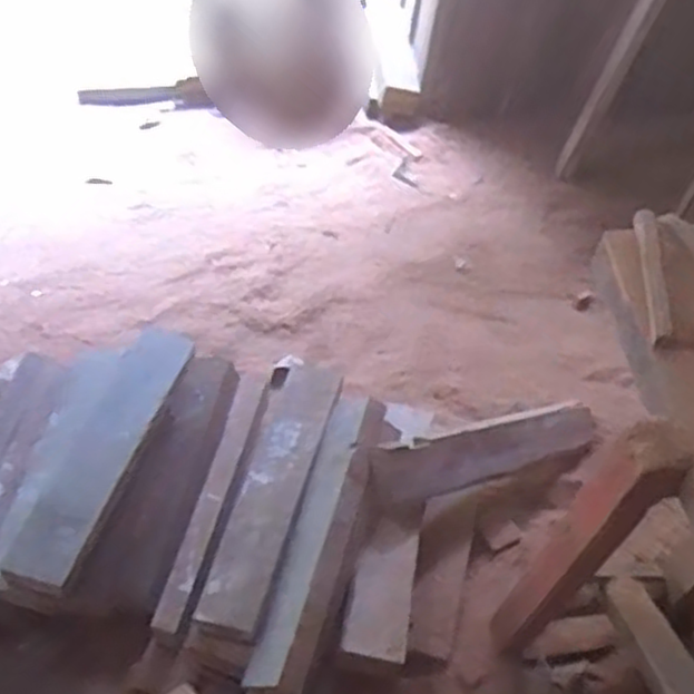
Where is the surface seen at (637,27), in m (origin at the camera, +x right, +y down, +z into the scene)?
(0.700, -0.761, 2.052)

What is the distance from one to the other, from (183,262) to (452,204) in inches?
28.08

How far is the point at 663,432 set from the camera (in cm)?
89.9

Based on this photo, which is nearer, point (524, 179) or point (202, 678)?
point (202, 678)

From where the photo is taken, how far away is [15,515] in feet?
4.60

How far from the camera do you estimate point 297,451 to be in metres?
1.51

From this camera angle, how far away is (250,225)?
2.21 m

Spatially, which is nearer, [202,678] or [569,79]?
[202,678]

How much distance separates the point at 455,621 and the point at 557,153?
135.9 cm

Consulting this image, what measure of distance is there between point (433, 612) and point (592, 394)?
624mm

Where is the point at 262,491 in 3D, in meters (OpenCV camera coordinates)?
(-0.147, 0.257, 1.465)

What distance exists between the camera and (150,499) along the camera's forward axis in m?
1.54

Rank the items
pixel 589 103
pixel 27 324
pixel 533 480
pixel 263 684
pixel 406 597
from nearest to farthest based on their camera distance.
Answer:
1. pixel 263 684
2. pixel 406 597
3. pixel 533 480
4. pixel 27 324
5. pixel 589 103

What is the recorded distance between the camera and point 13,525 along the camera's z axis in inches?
54.98

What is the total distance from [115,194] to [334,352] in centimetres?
84.9

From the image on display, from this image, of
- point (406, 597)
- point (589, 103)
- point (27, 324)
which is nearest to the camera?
point (406, 597)

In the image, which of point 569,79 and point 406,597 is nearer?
point 406,597

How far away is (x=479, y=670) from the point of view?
139.9cm

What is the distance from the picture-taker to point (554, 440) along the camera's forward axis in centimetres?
163.3

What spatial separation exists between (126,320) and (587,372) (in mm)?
1064

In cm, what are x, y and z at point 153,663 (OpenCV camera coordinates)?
(-32.8, 54.0, 140.0)

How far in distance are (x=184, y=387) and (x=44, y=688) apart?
0.61 m

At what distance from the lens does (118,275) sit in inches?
83.26
